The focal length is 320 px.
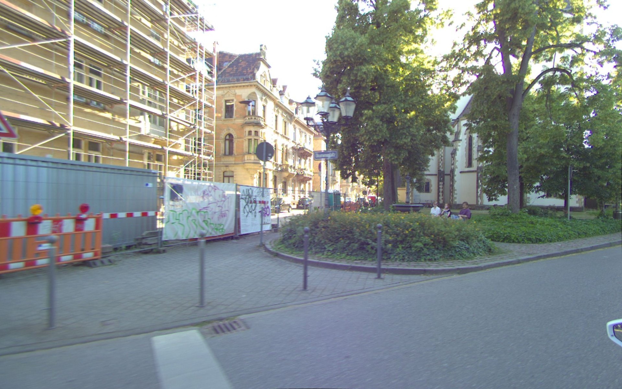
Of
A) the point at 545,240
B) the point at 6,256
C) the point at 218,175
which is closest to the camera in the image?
the point at 6,256

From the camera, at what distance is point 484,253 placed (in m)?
8.42

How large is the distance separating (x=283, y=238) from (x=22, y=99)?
1377 centimetres

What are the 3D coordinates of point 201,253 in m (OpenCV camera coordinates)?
(-3.00, 1.47, 8.55)

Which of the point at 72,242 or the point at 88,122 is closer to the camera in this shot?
the point at 72,242

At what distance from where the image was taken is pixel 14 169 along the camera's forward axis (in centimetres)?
627

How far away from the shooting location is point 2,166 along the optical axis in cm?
599

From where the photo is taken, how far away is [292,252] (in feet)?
26.8

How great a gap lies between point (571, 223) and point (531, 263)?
8615mm

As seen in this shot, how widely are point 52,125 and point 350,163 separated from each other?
65.0ft

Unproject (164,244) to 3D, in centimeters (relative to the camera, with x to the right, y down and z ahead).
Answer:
(-405, 124, 866)

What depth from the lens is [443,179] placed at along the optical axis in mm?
48407

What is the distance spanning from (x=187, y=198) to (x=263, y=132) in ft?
96.6

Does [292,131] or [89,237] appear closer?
[89,237]

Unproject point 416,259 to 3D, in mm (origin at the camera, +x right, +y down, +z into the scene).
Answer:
(2399, 1393, 7396)

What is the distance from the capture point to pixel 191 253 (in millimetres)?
8454

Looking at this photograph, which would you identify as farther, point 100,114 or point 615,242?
point 100,114

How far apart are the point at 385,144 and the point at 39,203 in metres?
12.8

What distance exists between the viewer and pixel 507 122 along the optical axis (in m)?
15.0

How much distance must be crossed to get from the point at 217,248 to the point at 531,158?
19.9 metres

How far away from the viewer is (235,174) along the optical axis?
35705 mm

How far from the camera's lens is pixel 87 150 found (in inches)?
679

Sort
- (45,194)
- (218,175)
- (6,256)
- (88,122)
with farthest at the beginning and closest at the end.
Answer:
(218,175) > (88,122) > (45,194) > (6,256)
